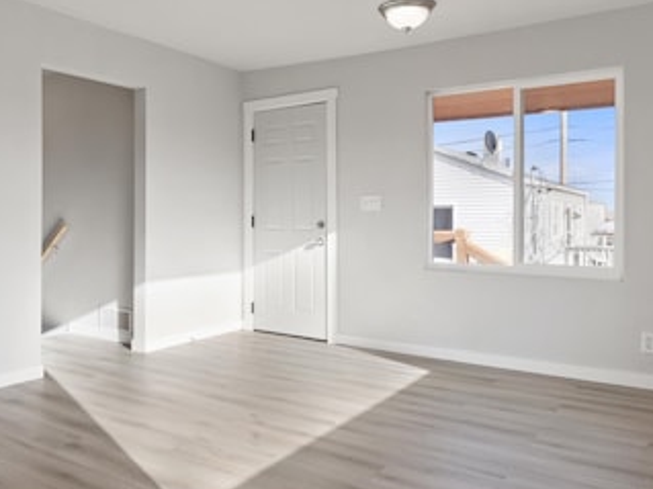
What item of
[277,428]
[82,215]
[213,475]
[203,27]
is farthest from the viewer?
[82,215]

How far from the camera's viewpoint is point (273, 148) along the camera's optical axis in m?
5.93

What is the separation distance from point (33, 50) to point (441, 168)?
10.5ft

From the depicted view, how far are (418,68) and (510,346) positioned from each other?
225 centimetres

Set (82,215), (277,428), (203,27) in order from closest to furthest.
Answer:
(277,428), (203,27), (82,215)

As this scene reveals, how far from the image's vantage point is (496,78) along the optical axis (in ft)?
16.5

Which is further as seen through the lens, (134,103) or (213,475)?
(134,103)

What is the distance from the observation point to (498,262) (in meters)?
5.14

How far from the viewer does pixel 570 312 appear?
15.8 ft

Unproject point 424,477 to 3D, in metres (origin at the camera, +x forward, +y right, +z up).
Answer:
(2.84, 0.39, -0.98)

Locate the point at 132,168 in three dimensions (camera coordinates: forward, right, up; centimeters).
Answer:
(536, -170, 66)

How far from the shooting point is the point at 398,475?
112 inches

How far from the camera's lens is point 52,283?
581cm

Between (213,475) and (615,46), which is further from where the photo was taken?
(615,46)

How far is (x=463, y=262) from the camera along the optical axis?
524 cm

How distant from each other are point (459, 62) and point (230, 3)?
6.33 feet

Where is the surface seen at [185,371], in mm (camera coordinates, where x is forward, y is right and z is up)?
(4484, -1016, -907)

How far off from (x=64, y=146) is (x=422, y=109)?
3251mm

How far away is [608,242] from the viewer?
15.7 feet

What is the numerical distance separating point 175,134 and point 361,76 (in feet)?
5.42

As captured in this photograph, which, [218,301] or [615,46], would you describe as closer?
[615,46]

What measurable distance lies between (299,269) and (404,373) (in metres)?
1.54

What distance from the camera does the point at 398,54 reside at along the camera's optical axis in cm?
538
